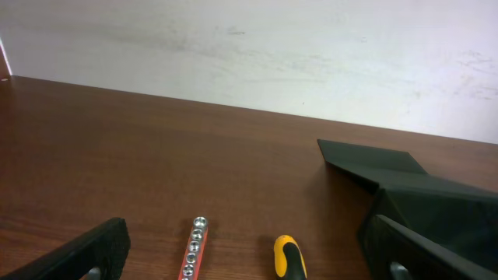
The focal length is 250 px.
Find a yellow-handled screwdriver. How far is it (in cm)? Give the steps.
Pixel: (289, 260)
Edge pixels: (274, 258), (302, 256)
Apparent size = sqrt((302 - 274)^2 + (258 - 256)^2) = 28 px
True size ≈ 2.8 cm
Distance from the camera = focal length * true size / apparent size = 250 * 2.8 / 28 = 25.0 cm
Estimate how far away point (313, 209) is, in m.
0.355
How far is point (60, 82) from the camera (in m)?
0.589
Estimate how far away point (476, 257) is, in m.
0.320
